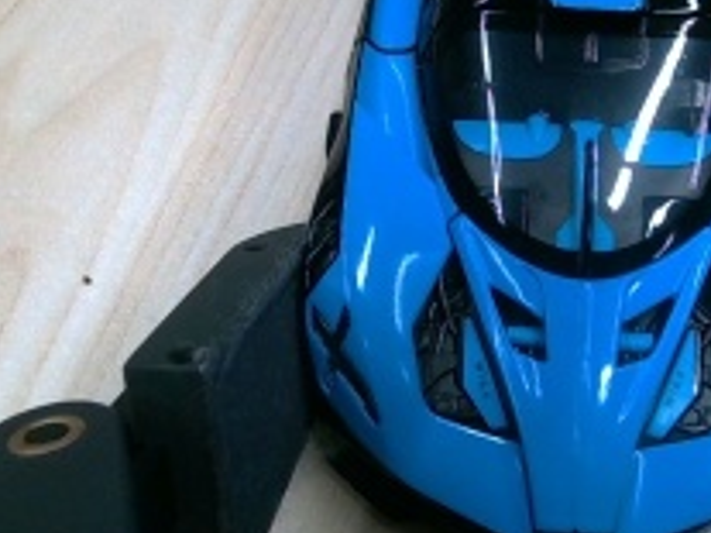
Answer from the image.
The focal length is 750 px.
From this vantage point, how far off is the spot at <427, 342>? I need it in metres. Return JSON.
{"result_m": 0.076}
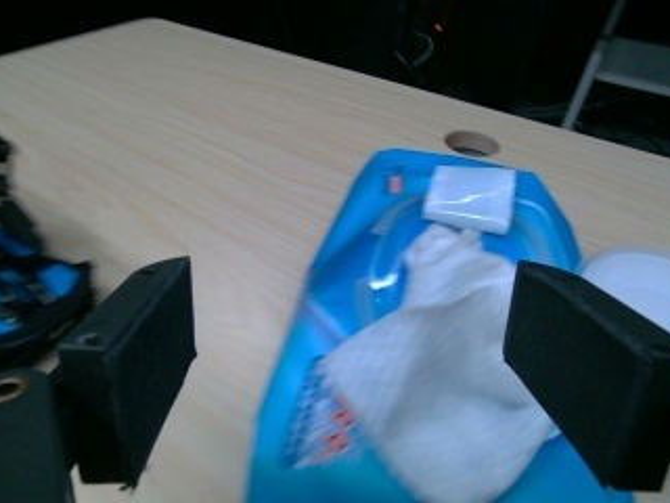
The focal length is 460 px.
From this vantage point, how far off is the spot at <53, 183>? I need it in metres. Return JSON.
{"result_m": 0.328}
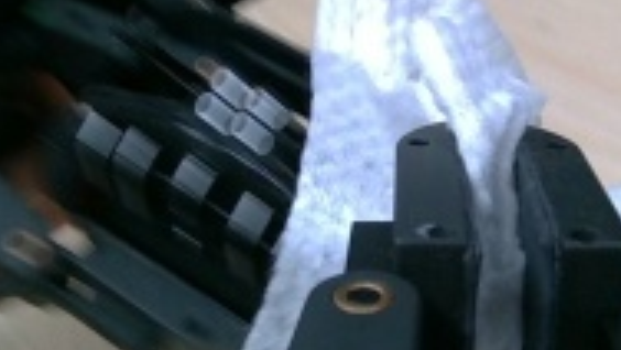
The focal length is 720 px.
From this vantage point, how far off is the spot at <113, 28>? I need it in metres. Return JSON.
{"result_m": 0.168}
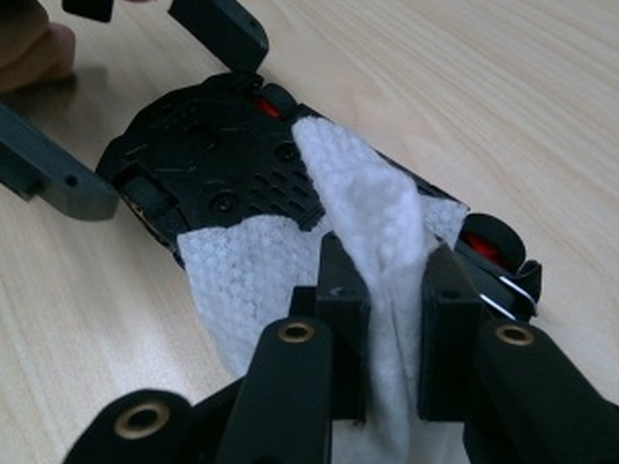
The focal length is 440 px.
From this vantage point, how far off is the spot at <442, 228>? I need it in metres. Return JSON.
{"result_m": 0.104}
